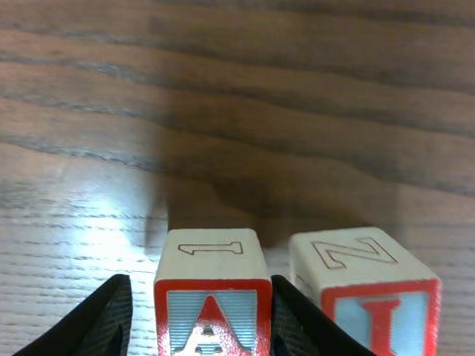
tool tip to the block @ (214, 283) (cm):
1.8
